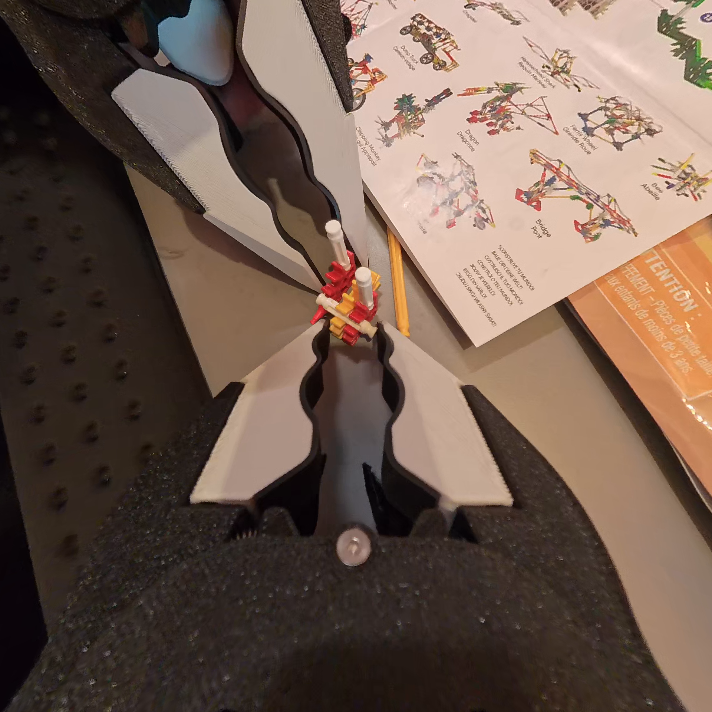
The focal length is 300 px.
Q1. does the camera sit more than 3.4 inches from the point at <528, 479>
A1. No

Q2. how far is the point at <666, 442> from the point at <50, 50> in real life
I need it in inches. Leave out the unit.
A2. 10.3

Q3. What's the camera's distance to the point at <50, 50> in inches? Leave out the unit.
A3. 3.5

